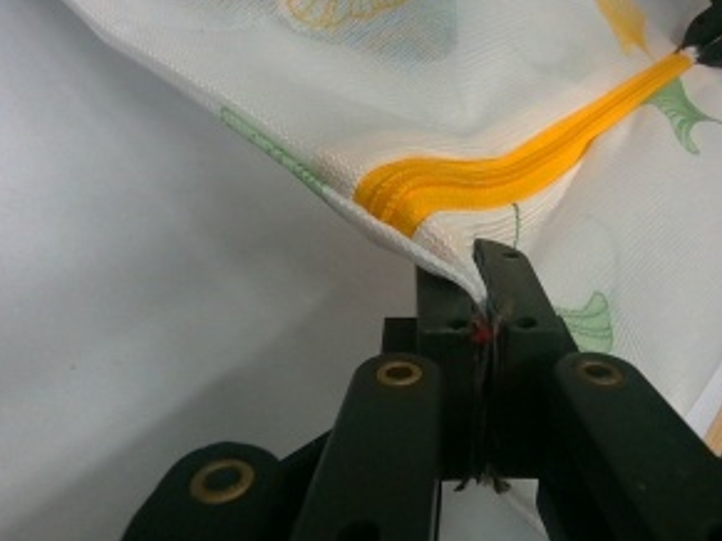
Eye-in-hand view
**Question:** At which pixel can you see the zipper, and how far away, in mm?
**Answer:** 512,169, 167 mm

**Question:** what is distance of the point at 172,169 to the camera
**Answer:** 140 mm.

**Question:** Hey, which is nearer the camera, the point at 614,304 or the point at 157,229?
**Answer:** The point at 157,229.

